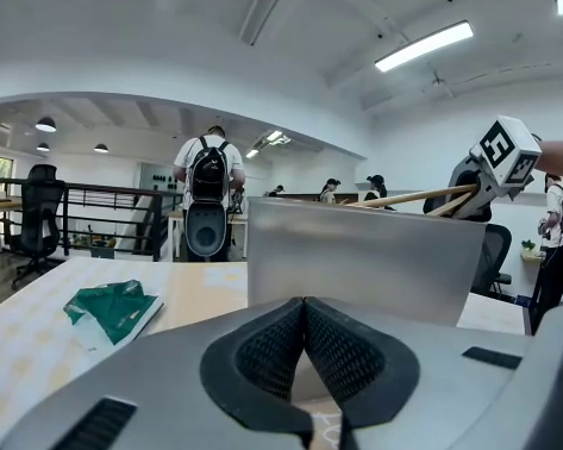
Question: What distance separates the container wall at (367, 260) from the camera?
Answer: 0.14 m or so.

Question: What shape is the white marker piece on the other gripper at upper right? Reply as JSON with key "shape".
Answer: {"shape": "cube"}

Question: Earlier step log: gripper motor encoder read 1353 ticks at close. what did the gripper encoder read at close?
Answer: It read 1353 ticks at close.

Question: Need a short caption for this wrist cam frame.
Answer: Gripper facing a grey container, open office

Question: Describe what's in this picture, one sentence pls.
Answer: A gripper with black textured fingers points at a grey container on a table, with a green packet to the left, a second gripper with a marker block at the right, and people in a white office-like room behind.

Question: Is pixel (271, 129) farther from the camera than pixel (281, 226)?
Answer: yes

